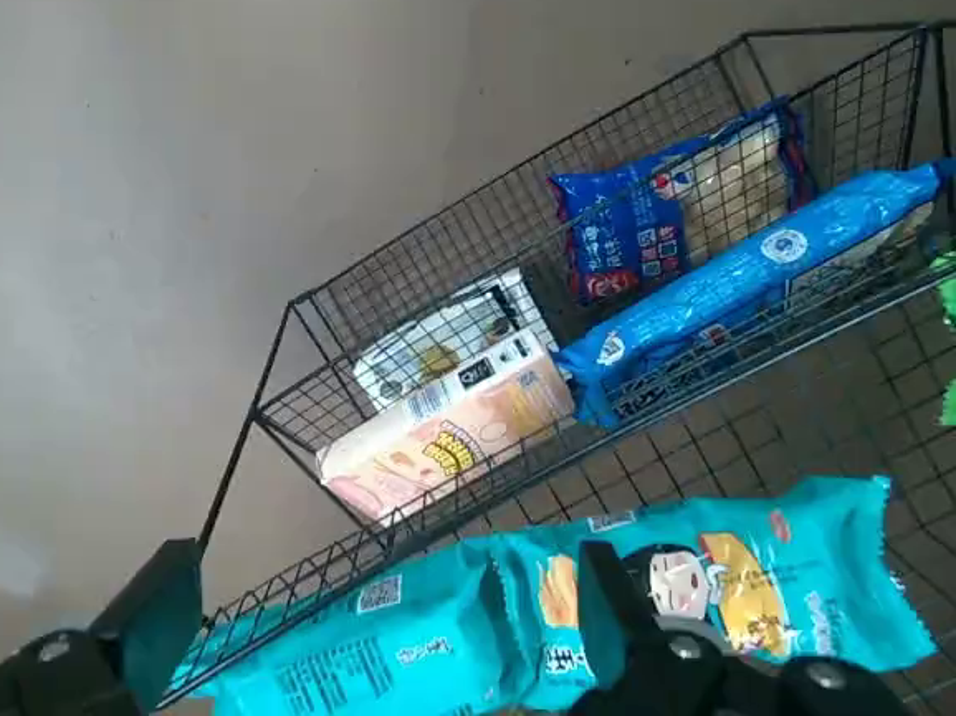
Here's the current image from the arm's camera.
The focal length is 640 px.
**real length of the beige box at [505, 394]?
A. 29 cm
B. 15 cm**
B. 15 cm

